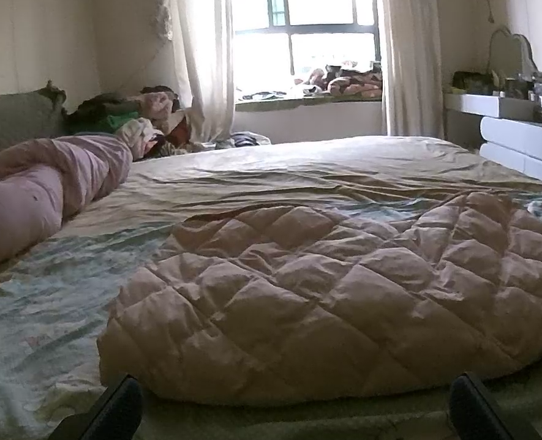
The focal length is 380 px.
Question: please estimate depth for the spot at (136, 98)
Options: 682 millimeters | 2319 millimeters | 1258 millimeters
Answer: 2319 millimeters

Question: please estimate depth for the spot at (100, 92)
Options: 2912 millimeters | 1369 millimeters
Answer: 2912 millimeters

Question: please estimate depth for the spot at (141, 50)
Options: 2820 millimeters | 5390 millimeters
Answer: 2820 millimeters

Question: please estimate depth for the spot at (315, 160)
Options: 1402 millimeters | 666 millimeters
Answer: 1402 millimeters

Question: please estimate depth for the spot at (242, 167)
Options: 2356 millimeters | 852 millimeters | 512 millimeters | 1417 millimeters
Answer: 1417 millimeters

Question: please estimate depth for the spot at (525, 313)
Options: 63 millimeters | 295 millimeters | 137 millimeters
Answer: 295 millimeters

